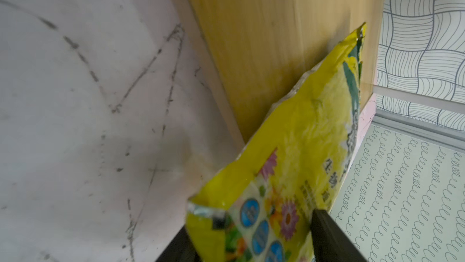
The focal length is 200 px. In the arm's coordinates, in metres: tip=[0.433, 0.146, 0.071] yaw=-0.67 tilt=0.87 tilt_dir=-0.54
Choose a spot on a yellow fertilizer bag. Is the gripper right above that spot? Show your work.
Yellow fertilizer bag: pixel (298, 157)
Spot straight below the gripper: (258, 221)
Error right in the image ≈ 0.014 m
Error up in the image ≈ 0.033 m
Image right, in the arm's axes = (cos(yaw), sin(yaw)) = (cos(-0.67), sin(-0.67)) = (0.784, -0.621)
Image up, in the arm's axes = (-sin(yaw), cos(yaw)) = (0.621, 0.784)
Move = error right · image right + error up · image up = 0.014 · (0.784, -0.621) + 0.033 · (0.621, 0.784) = (0.031, 0.017) m
New position = tip + move = (0.433, 0.146) + (0.031, 0.017) = (0.464, 0.163) m
Distance to move = √(0.031² + 0.017²) = 0.035 m
Lined up (within 0.02 m)? 0.035 ≥ 0.02, so no
